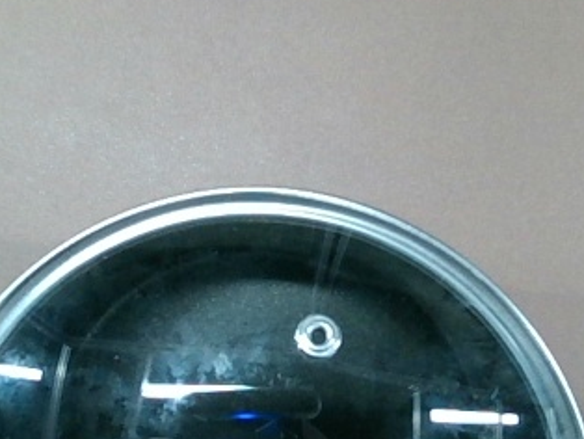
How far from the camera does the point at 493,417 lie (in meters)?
0.194

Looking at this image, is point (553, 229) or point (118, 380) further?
point (553, 229)

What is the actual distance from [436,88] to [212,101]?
0.271 feet

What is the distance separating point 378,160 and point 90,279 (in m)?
0.127

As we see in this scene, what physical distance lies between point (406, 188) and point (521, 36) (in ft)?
0.234

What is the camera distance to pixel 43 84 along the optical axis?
26.7cm

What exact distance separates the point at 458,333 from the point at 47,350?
10.9 centimetres

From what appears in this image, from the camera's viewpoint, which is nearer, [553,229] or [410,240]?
[410,240]

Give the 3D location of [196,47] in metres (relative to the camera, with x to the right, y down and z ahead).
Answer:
(-0.036, -0.063, 0.270)

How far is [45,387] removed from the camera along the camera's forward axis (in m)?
0.186

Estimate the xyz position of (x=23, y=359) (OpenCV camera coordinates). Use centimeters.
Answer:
(-7.0, 3.6, 18.2)

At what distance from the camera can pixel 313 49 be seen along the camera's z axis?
0.893 feet

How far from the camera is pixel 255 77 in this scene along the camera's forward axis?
270 mm

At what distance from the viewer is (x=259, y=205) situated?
6.88 inches

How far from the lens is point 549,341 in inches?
10.47

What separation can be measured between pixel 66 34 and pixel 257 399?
15.7 centimetres

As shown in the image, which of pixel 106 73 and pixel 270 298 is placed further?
pixel 106 73

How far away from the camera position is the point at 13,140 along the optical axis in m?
0.264

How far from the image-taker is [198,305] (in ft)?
0.642

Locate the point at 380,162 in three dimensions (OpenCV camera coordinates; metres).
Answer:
(0.032, -0.020, 0.270)
